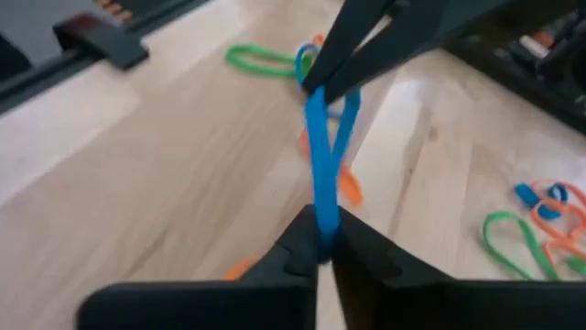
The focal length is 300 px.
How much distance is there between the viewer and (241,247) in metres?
0.17

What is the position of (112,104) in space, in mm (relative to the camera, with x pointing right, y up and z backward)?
(-115, 39, -186)

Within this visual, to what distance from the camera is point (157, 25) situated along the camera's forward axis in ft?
0.77

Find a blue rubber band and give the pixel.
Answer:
[318,156]

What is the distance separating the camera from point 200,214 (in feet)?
0.55

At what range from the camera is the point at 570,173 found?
0.30m

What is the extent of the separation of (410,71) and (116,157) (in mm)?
285

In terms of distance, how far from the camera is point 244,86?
0.23 m

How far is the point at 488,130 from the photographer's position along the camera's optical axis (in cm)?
30.0

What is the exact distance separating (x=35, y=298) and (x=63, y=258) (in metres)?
0.02

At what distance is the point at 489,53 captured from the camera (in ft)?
1.14

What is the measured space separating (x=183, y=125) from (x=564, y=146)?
39.7cm

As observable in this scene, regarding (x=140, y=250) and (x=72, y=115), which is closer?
(x=140, y=250)

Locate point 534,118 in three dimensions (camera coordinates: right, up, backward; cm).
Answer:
(27.7, 5.6, -34.1)

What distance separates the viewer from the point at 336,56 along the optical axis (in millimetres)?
88

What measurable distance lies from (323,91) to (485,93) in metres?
0.33

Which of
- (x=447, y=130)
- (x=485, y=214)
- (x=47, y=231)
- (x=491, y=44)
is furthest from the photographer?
(x=447, y=130)

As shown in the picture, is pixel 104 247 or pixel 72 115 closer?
pixel 104 247
